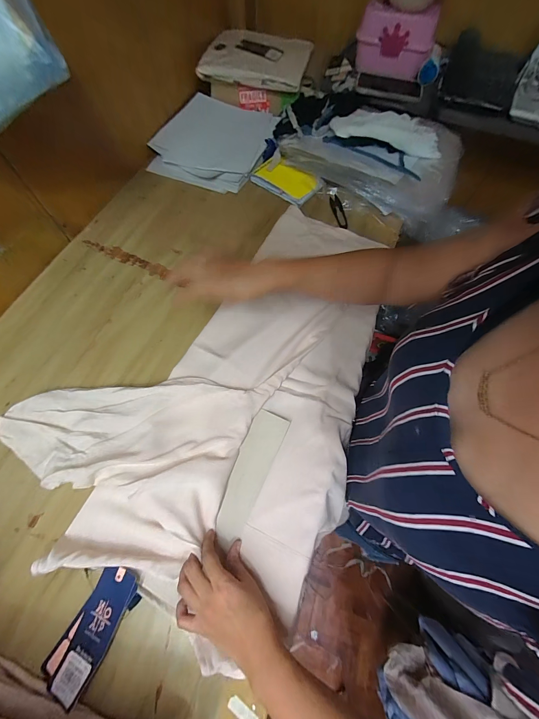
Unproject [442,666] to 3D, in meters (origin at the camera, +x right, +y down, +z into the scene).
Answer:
(0.352, 0.623, 0.566)

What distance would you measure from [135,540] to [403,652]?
75.1 cm

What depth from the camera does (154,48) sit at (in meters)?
0.639

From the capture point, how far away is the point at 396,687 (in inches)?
23.85

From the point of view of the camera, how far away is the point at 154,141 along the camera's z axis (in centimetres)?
64.5

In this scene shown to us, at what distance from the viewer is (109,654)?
1.006 feet

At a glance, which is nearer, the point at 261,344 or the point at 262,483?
the point at 262,483

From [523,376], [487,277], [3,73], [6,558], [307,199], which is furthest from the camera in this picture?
[307,199]

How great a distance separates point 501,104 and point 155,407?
39.59 inches

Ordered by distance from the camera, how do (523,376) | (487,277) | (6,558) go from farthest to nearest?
(6,558), (487,277), (523,376)

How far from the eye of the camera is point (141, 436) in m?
0.388

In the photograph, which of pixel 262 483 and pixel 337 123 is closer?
pixel 262 483

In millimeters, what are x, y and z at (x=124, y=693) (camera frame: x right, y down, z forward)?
(-155, 357, 298)

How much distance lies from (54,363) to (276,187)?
1.812 ft

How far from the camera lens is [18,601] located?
0.330m

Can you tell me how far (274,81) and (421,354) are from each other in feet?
2.592

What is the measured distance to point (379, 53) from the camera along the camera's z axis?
65.6 centimetres

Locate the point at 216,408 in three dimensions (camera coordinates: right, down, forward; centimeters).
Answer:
(-7.7, 7.2, 40.7)

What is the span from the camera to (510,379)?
0.606ft

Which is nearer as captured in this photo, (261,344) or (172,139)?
(261,344)

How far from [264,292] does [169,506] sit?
0.296m

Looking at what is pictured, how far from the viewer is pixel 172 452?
1.243 feet

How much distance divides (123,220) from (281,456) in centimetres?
56.0
